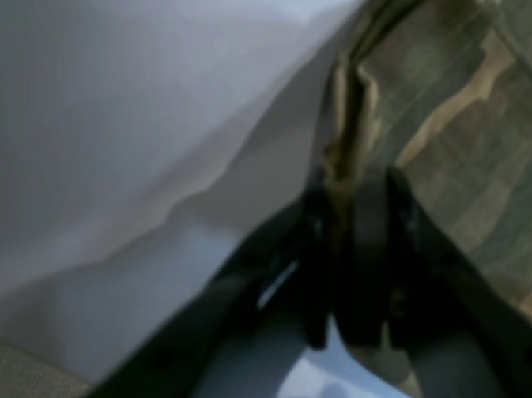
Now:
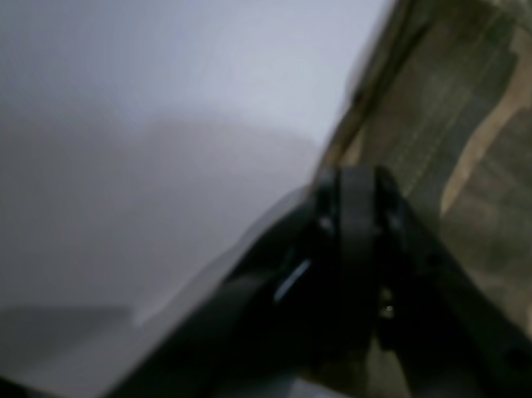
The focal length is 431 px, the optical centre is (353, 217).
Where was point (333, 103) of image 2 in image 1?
[313, 46]
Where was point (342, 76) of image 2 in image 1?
[328, 23]
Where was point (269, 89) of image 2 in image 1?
[255, 12]
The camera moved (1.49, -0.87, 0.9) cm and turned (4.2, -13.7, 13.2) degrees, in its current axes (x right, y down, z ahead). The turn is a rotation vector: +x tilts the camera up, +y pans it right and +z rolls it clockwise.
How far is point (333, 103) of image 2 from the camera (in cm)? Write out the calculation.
Same point in image 1: (313, 46)
Lens distortion: small
With the camera's turn undone = (313, 46) rotated by (-4.2, 13.7, -13.2) degrees = (382, 83)
Parallax in x = 382 - 333 = 49 px
Pixels from centre = 382 - 353 = 29 px
Depth = (focal length * move right - pixels from centre * move ahead) / parallax = (431 * 1.49 - 29 * 0.9) / 49 = (642.19 - 26.1) / 49 = 616.09 / 49 = 12.6 cm
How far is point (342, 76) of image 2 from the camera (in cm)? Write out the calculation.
Same point in image 1: (328, 23)
Lens distortion: small
With the camera's turn undone = (328, 23) rotated by (-4.2, 13.7, -13.2) degrees = (391, 58)
Parallax in x = 391 - 342 = 49 px
Pixels from centre = 391 - 353 = 38 px
Depth = (focal length * move right - pixels from centre * move ahead) / parallax = (431 * 1.49 - 38 * 0.9) / 49 = (642.19 - 34.2) / 49 = 607.99 / 49 = 12.4 cm
